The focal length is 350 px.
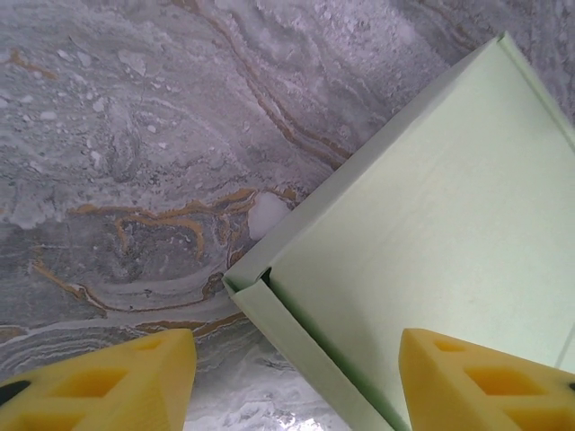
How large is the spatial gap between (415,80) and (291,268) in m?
0.138

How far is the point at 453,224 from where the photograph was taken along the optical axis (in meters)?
0.119

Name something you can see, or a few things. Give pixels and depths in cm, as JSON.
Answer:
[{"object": "box", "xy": [422, 225], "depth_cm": 11.3}]

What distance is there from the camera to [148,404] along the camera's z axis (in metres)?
0.067

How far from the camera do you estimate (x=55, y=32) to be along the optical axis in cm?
11.9

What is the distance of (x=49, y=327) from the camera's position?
0.105 metres

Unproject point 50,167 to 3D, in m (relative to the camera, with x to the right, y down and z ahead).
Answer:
(-0.078, -0.016, 0.112)

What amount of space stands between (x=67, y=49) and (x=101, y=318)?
0.091 m

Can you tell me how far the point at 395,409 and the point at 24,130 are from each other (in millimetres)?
142

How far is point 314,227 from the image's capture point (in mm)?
98

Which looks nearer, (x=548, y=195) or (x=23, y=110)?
(x=23, y=110)

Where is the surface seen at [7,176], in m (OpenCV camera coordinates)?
(-0.088, -0.012, 0.107)

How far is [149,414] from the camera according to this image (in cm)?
6.8

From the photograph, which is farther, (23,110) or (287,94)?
(287,94)

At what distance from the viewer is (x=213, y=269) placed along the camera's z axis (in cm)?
12.7

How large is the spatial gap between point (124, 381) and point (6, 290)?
0.217 feet

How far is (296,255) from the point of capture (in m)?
0.096

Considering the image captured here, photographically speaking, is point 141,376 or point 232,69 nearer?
point 141,376
